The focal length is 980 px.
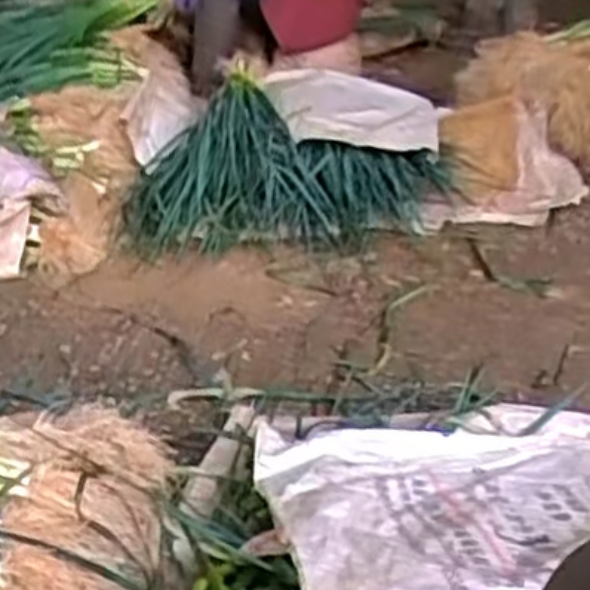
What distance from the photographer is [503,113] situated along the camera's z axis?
98.17 inches

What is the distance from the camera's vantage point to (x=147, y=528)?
90.2cm

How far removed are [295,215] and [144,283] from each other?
0.363 meters

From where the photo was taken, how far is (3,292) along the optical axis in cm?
177.8

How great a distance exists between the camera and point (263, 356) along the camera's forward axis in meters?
1.551

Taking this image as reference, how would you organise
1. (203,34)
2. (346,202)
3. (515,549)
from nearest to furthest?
(515,549) → (346,202) → (203,34)

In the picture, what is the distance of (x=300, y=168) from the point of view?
6.817ft

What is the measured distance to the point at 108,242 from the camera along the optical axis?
1.903 meters

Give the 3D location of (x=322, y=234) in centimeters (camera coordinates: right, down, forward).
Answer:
(5.3, -11.7, 195.9)

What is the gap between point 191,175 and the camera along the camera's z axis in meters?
2.085

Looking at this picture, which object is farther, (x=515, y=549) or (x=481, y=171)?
(x=481, y=171)

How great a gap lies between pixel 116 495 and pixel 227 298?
87.6cm

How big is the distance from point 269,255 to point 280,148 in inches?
12.36

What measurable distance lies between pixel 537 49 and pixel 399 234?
1.086 meters

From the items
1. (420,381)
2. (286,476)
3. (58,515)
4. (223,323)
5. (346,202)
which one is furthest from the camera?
(346,202)

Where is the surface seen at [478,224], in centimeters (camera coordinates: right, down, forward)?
(37.6, -14.3, 206.5)

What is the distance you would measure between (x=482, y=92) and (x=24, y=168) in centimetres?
136.7

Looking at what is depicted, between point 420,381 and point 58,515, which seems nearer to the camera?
point 58,515

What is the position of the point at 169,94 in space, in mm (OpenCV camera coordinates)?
(-292, -463, 2296)

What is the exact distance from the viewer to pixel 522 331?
5.379ft

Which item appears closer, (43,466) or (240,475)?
(43,466)

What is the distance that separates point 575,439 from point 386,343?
1.226 feet

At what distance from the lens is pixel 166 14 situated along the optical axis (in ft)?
8.433
